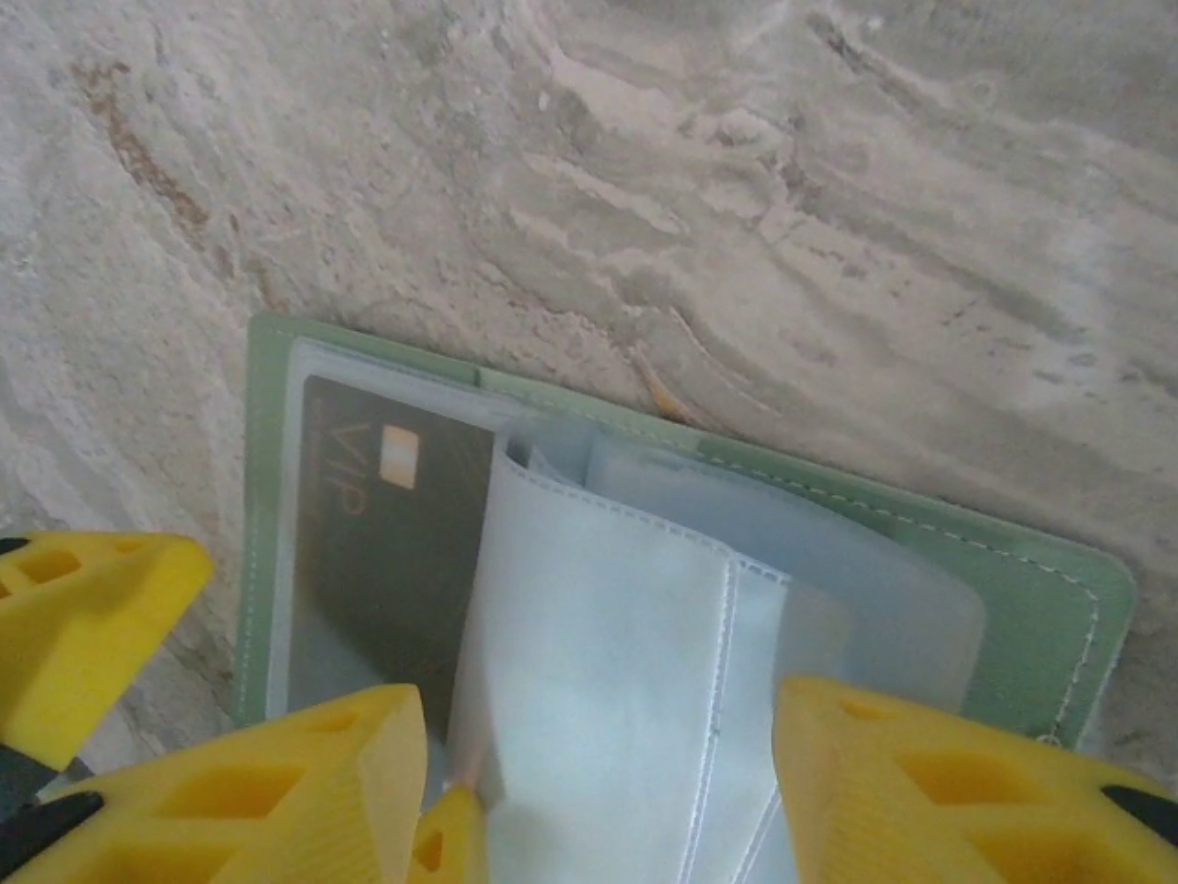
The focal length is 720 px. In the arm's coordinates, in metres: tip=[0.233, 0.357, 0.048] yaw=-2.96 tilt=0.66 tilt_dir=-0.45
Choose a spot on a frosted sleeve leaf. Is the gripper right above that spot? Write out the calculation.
Frosted sleeve leaf: at (608, 700)
Going straight down, the gripper lands at: (645, 681)
Gap right in the picture ≈ -0.007 m
Gap up in the picture ≈ -0.005 m
Picture right, in the arm's axes = (cos(yaw), sin(yaw)) = (cos(-2.96), sin(-2.96)) = (-0.984, -0.181)
Picture up, in the arm's axes = (-sin(yaw), cos(yaw)) = (0.181, -0.984)
Move = gap right × picture right + gap up × picture up = -0.007 × (-0.984, -0.181) + (-0.005) × (0.181, -0.984) = (0.006, 0.006) m
Goal = tip + move = (0.233, 0.357) + (0.006, 0.006) = (0.239, 0.363) m
Length of the move = √(0.006² + 0.006²) = 0.008 m
Lined up (within 0.02 m)? 0.008 < 0.02, so yes
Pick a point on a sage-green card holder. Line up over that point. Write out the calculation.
Sage-green card holder: at (1031, 610)
Going straight down, the gripper lands at: (645, 681)
Gap right in the picture ≈ 0.047 m
Gap up in the picture ≈ 0.013 m
Picture right, in the arm's axes = (cos(yaw), sin(yaw)) = (cos(-2.96), sin(-2.96)) = (-0.984, -0.181)
Picture up, in the arm's axes = (-sin(yaw), cos(yaw)) = (0.181, -0.984)
Move = gap right × picture right + gap up × picture up = 0.047 × (-0.984, -0.181) + 0.013 × (0.181, -0.984) = (-0.044, -0.021) m
Goal = tip + move = (0.233, 0.357) + (-0.044, -0.021) = (0.189, 0.336) m
Length of the move = √((-0.044)² + (-0.021)²) = 0.049 m
Lined up to begin with (within 0.02 m)? 0.049 ≥ 0.02, so no
